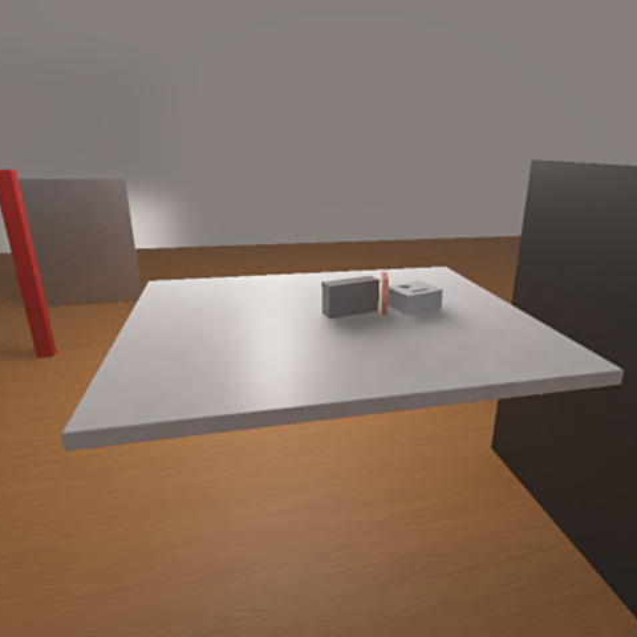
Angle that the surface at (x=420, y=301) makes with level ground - 89°
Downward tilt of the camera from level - 21°
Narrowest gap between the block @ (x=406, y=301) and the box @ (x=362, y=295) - 3.8 centimeters
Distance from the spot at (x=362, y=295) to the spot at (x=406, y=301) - 10.2 centimeters
